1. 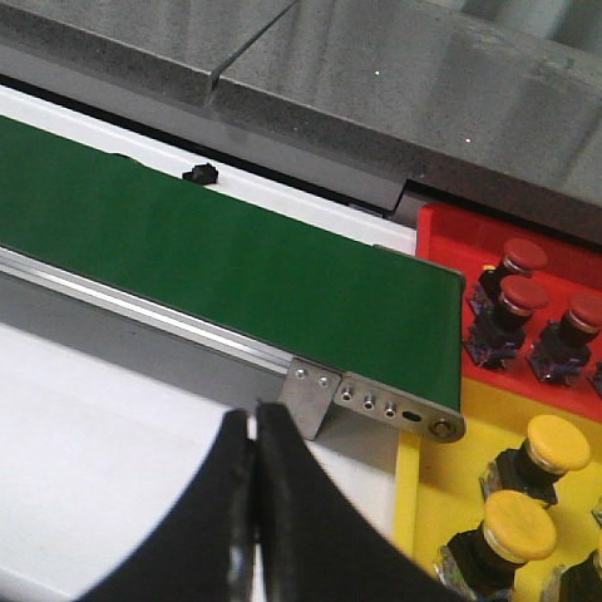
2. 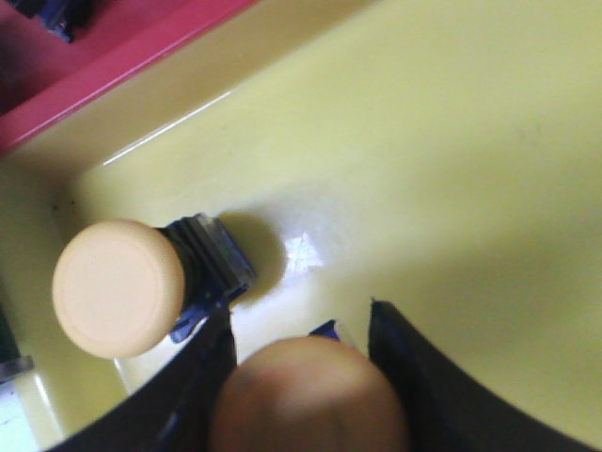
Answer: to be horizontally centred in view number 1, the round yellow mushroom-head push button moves left.
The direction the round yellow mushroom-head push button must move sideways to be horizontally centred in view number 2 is right.
